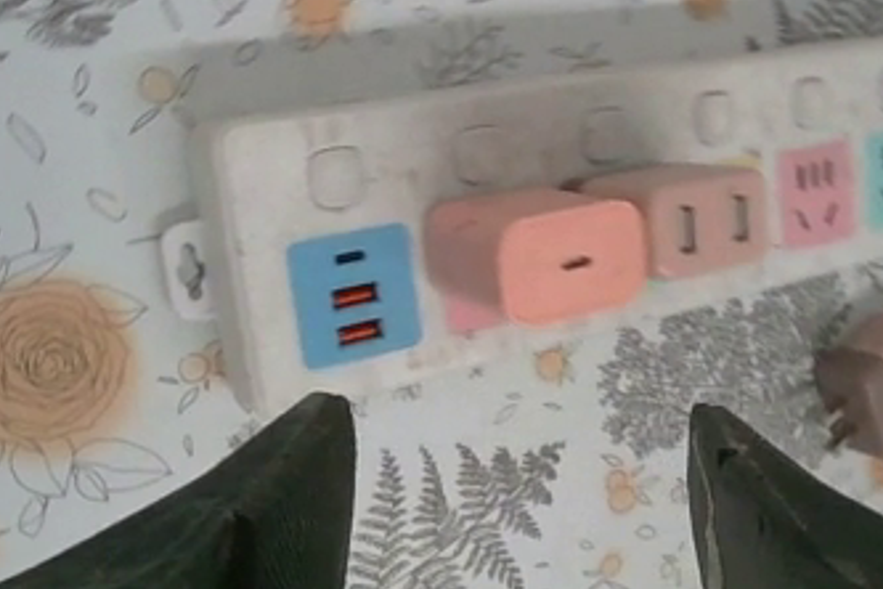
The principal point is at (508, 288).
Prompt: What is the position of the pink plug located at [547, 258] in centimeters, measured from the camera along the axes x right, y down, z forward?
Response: (0.9, -0.7, 25.2)

